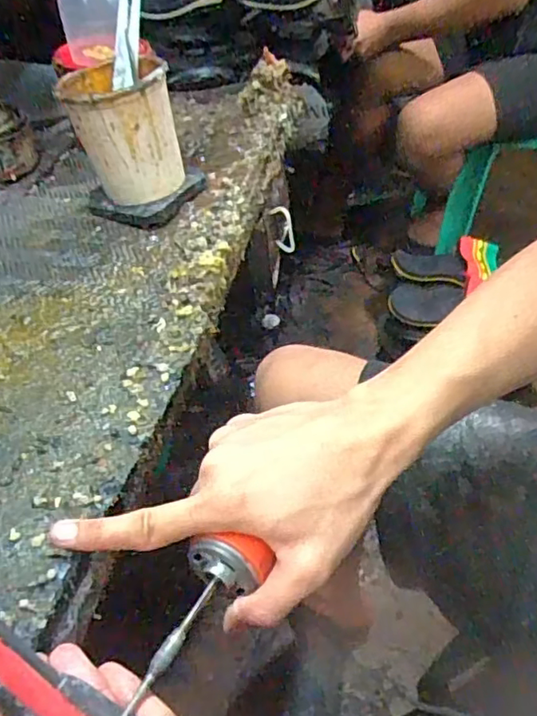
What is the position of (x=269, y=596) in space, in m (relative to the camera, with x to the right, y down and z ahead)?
(0.001, 0.124, 0.298)

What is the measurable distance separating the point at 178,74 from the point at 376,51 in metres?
0.55

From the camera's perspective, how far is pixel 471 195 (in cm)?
130.7

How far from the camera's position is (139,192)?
0.53 metres

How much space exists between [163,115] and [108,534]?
1.175 feet

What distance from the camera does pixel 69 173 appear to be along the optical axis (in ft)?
2.13

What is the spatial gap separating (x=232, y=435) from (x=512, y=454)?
23.5 cm

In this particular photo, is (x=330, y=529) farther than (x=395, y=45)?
No

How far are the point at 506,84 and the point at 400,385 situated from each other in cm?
97.7

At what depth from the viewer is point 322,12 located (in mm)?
823

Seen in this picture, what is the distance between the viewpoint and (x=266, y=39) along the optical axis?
804mm

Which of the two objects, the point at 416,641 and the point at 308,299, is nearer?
the point at 416,641

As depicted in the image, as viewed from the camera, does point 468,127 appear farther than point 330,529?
Yes

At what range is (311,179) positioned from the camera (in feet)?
4.99

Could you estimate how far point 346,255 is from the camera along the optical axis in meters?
1.57

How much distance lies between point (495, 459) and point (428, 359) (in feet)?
0.49

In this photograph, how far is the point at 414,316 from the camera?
3.580ft

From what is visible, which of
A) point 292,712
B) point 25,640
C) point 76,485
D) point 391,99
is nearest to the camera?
point 25,640

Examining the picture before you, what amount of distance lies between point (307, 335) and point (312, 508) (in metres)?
1.06

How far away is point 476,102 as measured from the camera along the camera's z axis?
3.556ft

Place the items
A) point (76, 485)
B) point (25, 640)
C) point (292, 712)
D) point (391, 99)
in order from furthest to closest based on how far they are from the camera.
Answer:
point (391, 99) → point (292, 712) → point (76, 485) → point (25, 640)

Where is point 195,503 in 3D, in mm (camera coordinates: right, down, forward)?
(-38, 76, 300)

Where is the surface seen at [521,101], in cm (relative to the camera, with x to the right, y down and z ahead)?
(48.1, -48.7, 109.4)
